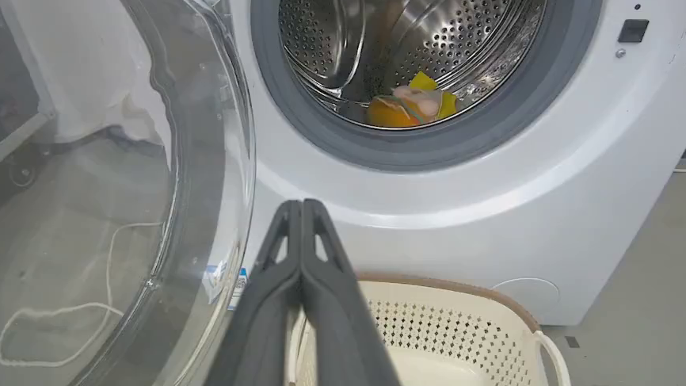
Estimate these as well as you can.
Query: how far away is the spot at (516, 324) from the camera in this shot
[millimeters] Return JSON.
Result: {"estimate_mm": 531}
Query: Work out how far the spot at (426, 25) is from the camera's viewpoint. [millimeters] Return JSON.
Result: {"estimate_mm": 739}
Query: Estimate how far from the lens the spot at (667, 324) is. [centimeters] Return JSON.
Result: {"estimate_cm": 69}
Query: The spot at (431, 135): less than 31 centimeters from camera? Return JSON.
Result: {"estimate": false}
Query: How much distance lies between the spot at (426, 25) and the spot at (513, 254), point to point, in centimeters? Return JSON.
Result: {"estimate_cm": 45}
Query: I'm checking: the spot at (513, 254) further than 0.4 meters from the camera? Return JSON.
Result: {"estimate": true}
